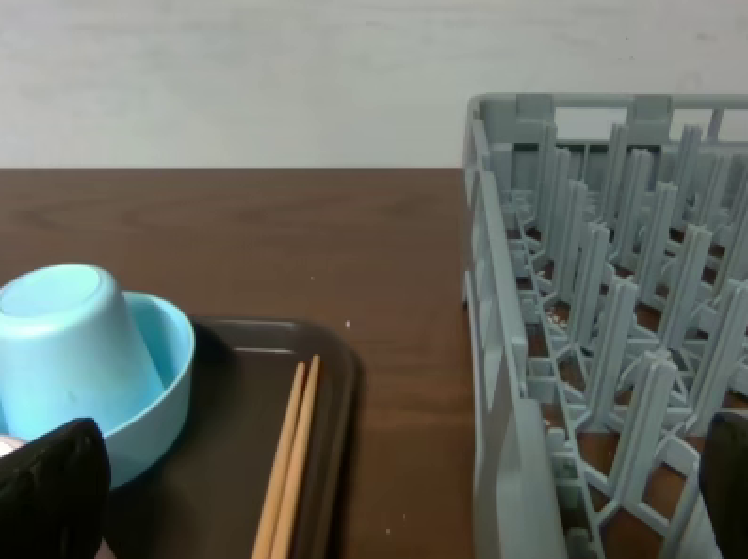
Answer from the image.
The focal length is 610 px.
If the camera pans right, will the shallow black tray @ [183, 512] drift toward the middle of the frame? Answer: No.
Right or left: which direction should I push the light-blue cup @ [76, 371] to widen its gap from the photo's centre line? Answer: Left.
